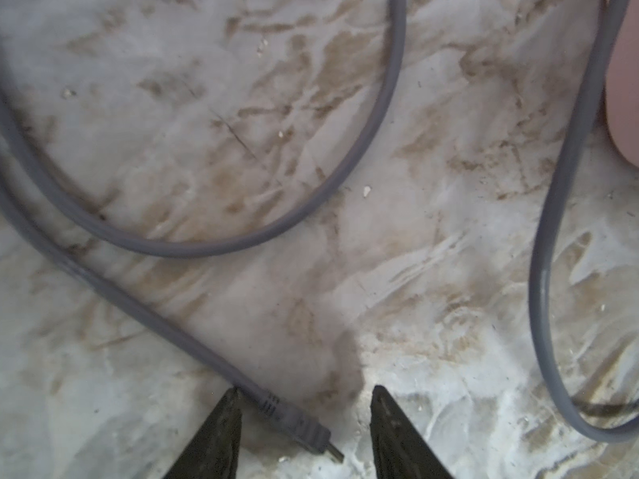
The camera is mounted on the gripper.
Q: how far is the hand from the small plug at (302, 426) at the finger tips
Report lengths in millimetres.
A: 11
